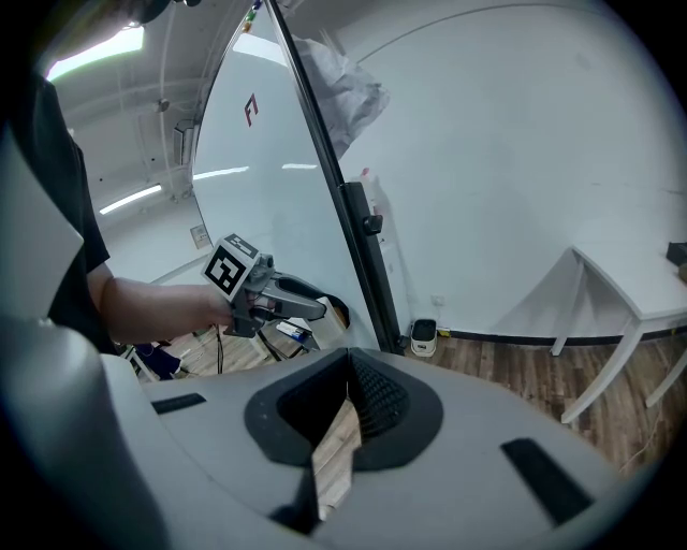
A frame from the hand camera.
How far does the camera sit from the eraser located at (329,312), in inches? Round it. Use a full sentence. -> Along the camera's viewing axis, the eraser located at (329,312) is 10 inches out.
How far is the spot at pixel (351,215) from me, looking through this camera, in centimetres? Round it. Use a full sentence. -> In this image, the depth of the spot at pixel (351,215) is roughly 19 centimetres.
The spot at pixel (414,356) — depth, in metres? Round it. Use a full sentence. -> The range from the camera to the spot at pixel (414,356) is 1.13 metres.
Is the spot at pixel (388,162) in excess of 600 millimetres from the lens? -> yes
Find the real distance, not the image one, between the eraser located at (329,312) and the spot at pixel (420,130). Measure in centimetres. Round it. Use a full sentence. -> Measured point to point, the eraser located at (329,312) and the spot at pixel (420,130) are 109 centimetres apart.
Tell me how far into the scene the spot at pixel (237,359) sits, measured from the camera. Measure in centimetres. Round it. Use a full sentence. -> Along the camera's viewing axis, the spot at pixel (237,359) is 171 centimetres out.
